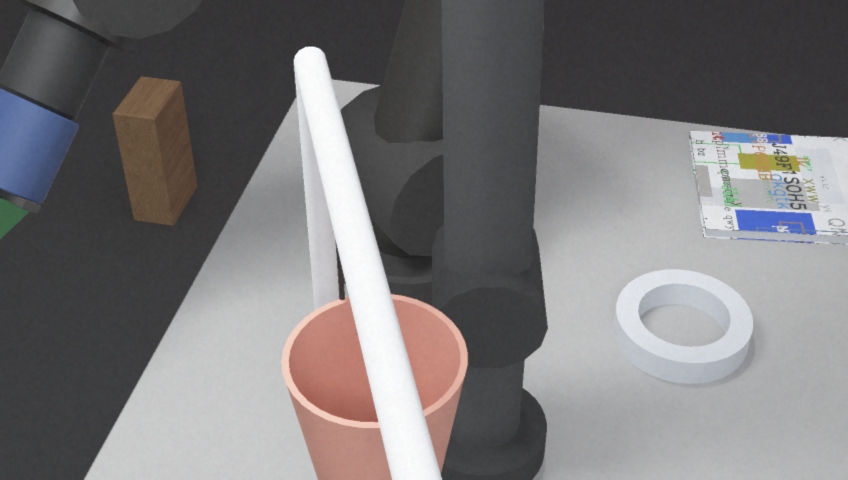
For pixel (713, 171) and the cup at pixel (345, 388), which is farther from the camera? pixel (713, 171)
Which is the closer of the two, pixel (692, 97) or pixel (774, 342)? pixel (774, 342)
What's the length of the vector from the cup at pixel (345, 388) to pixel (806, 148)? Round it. 77 centimeters
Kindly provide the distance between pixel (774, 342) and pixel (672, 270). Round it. 10 centimeters
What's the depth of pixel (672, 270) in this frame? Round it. 102 centimeters
